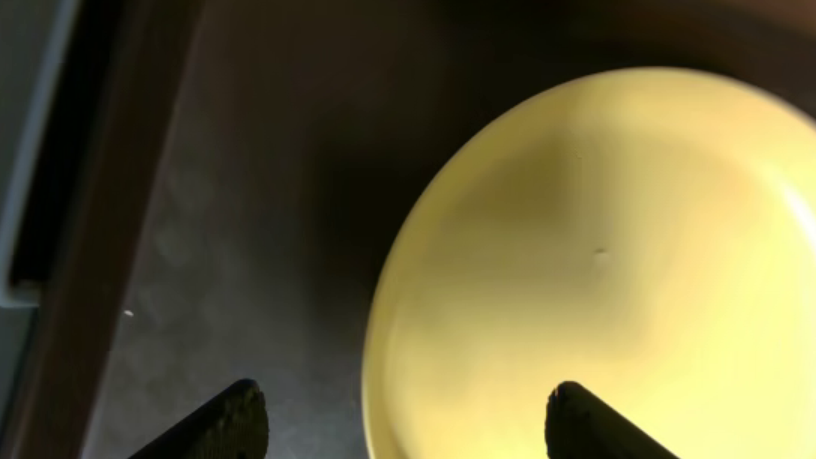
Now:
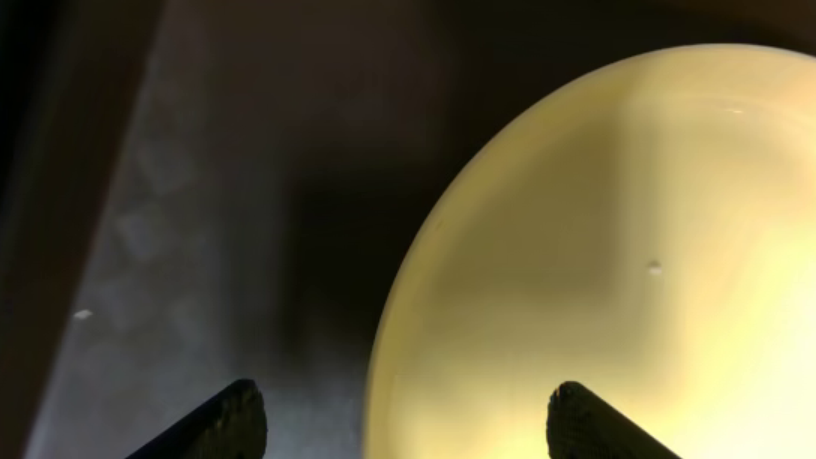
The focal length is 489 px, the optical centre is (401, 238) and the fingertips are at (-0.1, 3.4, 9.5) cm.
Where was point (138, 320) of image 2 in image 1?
[175, 315]
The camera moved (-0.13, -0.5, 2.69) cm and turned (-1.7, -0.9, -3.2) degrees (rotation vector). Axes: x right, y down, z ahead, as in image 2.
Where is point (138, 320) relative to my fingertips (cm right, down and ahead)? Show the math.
Same point in image 1: (175, 315)
Lens distortion: small
Without the rotation = (175, 315) rotated by (1.7, 0.9, 3.2) degrees = (182, 287)
Shift in x = 182 − 138 = 44 px
Pixels from centre = 182 − 401 = -219 px
Depth = (focal length × move right − pixels from centre × move ahead) / shift = (489 × (-0.13) − (-219) × 2.69) / 44 = (-63.57 − (-589.11)) / 44 = 525.54 / 44 = 11.9 cm
Right of the camera = (x − centre x) × depth / focal length = (138 − 401) × 11.9 / 489 = -6.4 cm
Down from the camera = (y − centre y) × depth / focal length = (320 − 238) × 11.9 / 489 = 2.0 cm
From the fingertips = (right, down, depth) − fingertips = (-6.4, 2.0, 11.9) − (-0.1, 3.4, 9.5) = (-6.3, -1.4, 2.4) cm
Would closing now pinch that exact spot? no
